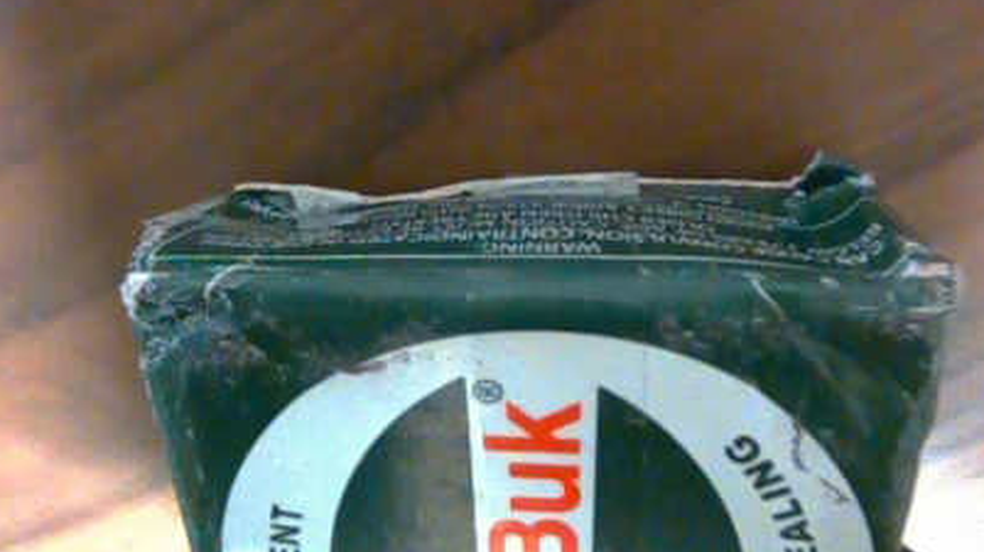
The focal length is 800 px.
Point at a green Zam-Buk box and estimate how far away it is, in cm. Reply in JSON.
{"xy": [543, 398], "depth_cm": 6.4}
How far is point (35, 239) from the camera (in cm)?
8.3
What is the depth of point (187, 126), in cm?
7.7
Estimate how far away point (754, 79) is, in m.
0.07
